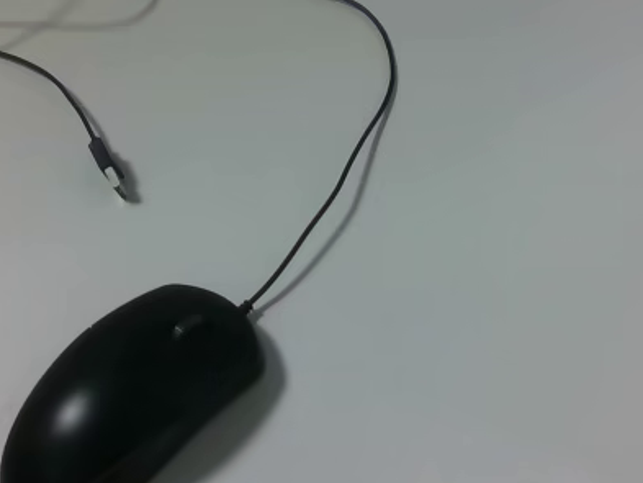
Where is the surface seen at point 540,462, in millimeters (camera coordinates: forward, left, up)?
(390, -84, -85)

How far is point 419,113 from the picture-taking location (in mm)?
504

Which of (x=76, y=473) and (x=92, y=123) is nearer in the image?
(x=76, y=473)

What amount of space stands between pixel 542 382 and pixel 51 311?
212mm

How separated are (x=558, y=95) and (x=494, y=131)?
0.042 metres

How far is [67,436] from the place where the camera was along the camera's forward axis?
0.362 meters

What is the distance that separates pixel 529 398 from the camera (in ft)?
1.333

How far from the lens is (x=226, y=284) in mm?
444

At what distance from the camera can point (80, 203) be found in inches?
18.70

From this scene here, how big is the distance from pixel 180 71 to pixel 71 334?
0.166m

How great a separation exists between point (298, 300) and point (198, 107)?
13.1cm

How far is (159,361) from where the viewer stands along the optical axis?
0.380 meters

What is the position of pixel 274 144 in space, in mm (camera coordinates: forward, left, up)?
(493, 24, 48)

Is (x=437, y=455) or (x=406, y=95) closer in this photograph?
(x=437, y=455)

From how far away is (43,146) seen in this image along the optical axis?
49.8 cm

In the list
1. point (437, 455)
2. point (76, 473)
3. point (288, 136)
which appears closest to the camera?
point (76, 473)

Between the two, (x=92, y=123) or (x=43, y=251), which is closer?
(x=43, y=251)

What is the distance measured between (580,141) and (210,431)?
0.752 ft

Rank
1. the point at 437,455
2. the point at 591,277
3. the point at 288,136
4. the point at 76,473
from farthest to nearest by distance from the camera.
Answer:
the point at 288,136 > the point at 591,277 > the point at 437,455 > the point at 76,473

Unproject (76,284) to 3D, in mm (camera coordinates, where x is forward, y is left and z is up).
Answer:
(447, 110, -19)

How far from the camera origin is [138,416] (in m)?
0.368

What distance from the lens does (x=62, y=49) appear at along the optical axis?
54.1cm

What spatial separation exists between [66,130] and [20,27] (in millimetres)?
87
